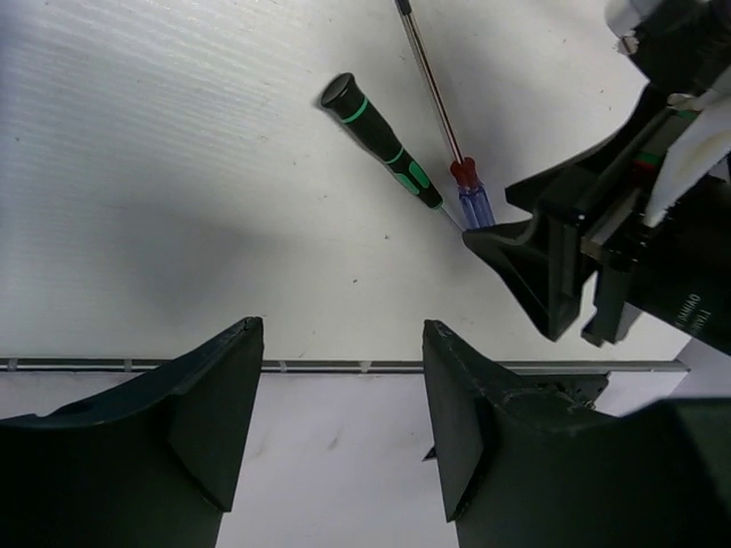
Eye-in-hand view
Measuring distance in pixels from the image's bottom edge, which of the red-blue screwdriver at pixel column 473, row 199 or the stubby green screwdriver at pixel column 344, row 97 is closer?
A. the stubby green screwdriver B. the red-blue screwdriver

B

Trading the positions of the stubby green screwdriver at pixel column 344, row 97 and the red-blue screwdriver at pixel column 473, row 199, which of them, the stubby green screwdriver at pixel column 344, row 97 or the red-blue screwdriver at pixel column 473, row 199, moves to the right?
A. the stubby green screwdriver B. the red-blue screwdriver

A

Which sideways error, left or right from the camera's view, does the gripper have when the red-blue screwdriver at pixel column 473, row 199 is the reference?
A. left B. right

A

